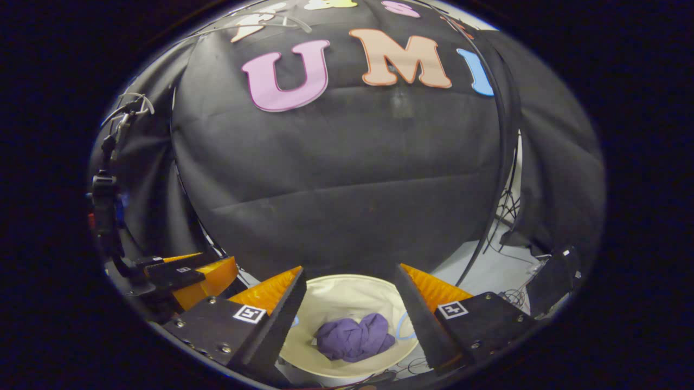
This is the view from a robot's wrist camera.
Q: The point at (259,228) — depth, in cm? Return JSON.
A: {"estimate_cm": 57.1}
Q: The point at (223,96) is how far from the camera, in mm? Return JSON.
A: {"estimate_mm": 361}
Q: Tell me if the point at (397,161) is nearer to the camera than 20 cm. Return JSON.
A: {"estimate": false}
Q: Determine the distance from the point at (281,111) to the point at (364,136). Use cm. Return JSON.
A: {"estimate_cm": 26.1}
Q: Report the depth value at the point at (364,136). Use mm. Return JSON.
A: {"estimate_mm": 473}
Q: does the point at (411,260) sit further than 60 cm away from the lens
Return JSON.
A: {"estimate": true}
